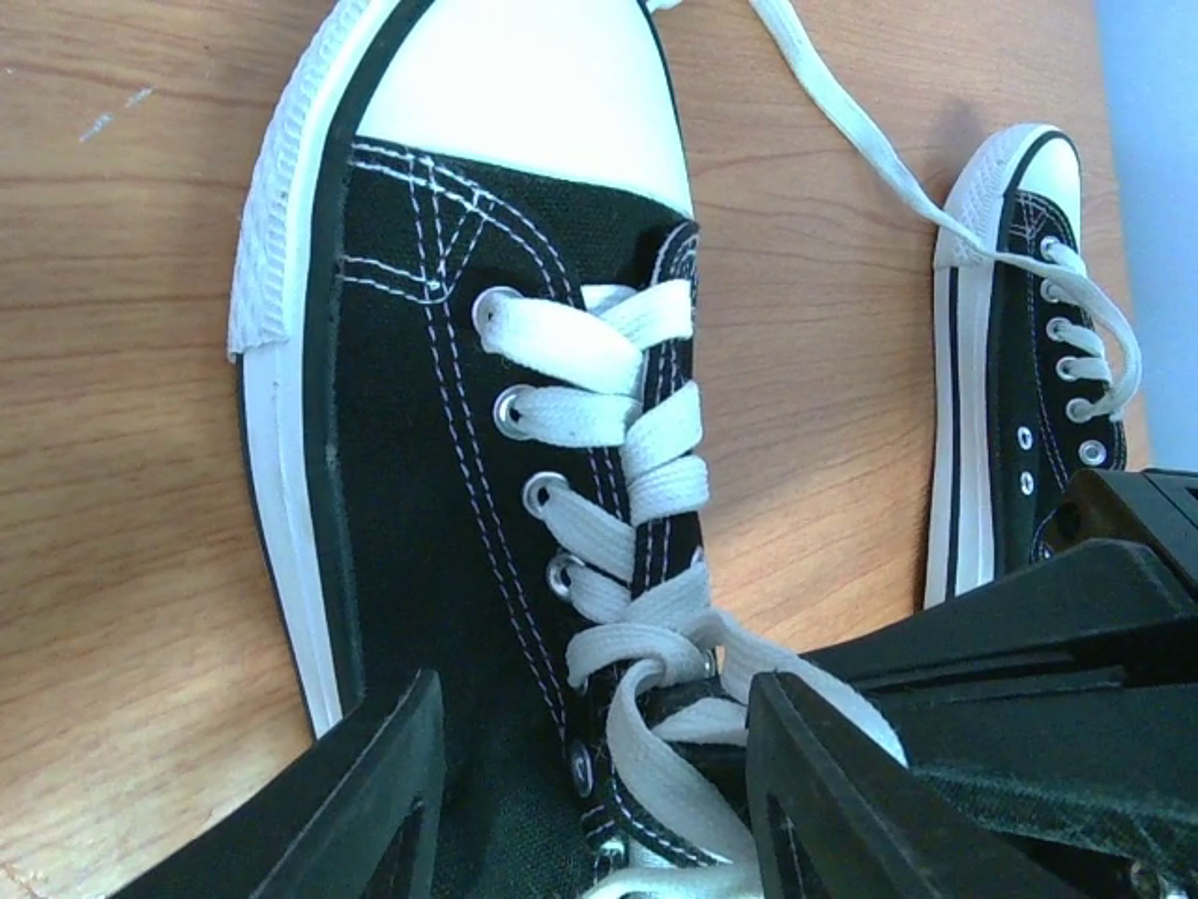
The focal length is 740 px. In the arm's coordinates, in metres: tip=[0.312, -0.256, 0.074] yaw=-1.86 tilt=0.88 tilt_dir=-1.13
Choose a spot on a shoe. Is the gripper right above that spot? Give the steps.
Shoe: pixel (463, 317)
Where the gripper would land: (451, 676)
Error right in the picture ≈ -0.003 m
Error up in the picture ≈ 0.060 m
Picture right, in the arm's axes = (cos(yaw), sin(yaw)) = (cos(-1.86), sin(-1.86)) = (-0.285, -0.958)
Picture up, in the arm's axes = (-sin(yaw), cos(yaw)) = (0.958, -0.285)
Move = error right × picture right + error up × picture up = -0.003 × (-0.285, -0.958) + 0.060 × (0.958, -0.285) = (0.058, -0.014) m
Target = tip + move = (0.312, -0.256) + (0.058, -0.014) = (0.370, -0.270) m
Length of the move = √(0.058² + (-0.014)²) = 0.060 m
Lined up (within 0.02 m)? 0.060 ≥ 0.02, so no
